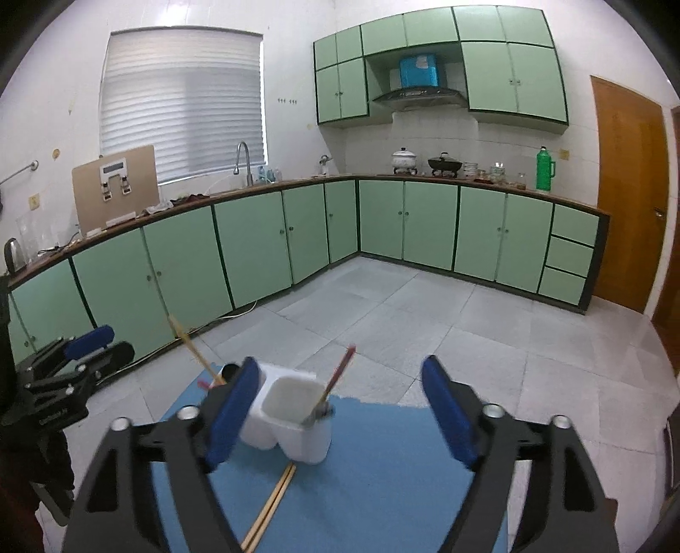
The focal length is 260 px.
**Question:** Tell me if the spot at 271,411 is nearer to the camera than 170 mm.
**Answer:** No.

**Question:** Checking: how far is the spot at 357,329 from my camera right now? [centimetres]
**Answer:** 147.1

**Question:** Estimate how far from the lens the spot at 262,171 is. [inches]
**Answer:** 79.9

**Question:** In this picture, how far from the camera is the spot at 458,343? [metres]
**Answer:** 1.290

